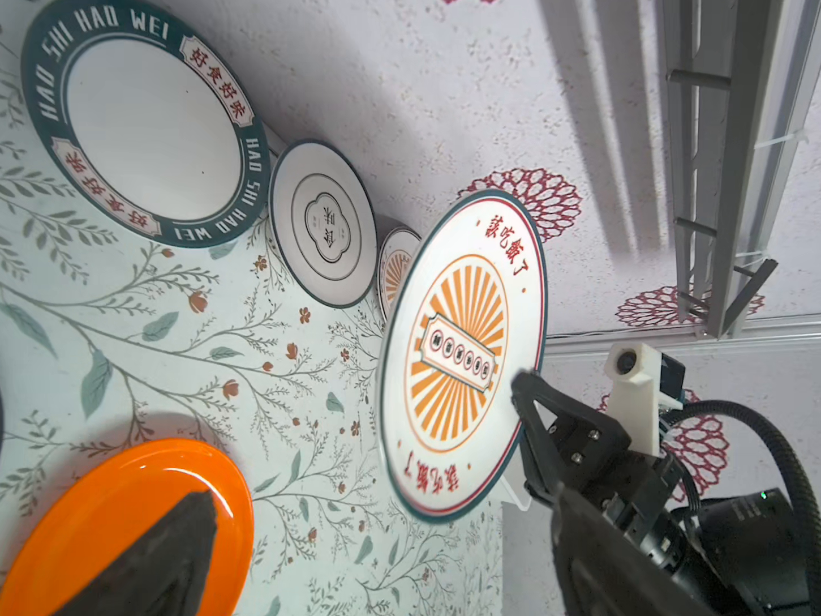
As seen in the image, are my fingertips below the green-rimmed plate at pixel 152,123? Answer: Yes.
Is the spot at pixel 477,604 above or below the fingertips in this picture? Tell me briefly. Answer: In the picture, the spot at pixel 477,604 is below the fingertips.
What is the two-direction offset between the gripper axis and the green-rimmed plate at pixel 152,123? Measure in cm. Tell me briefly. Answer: 17.7 centimetres left and 6.7 centimetres up should do it.
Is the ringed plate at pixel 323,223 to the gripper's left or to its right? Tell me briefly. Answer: I'd say left.
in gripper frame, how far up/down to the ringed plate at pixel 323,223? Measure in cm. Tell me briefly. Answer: Move 4.0 centimetres down.
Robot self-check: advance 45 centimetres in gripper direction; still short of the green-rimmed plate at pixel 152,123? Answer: no
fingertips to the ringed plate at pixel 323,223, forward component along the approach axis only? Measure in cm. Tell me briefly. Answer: I'd say 36.7 centimetres.
